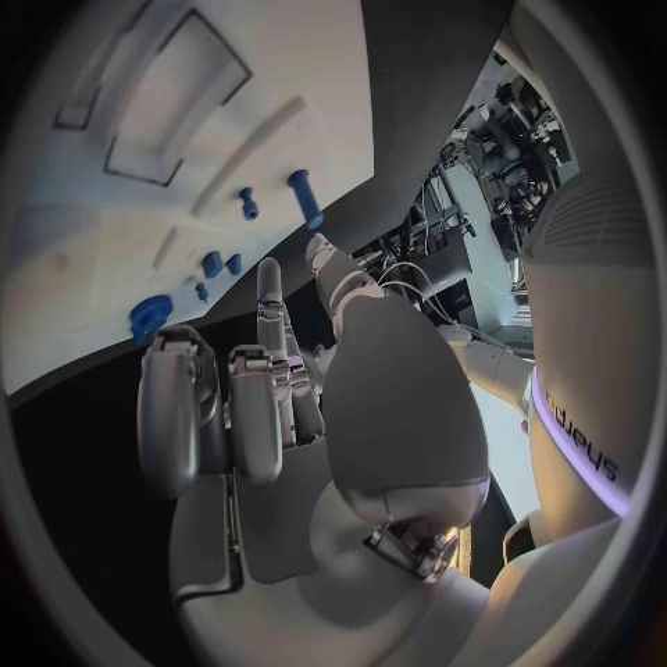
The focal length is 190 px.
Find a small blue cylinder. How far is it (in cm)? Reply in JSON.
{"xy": [298, 181], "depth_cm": 14.2}
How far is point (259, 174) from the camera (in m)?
0.121
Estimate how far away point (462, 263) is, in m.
1.286
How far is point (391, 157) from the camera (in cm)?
20.0
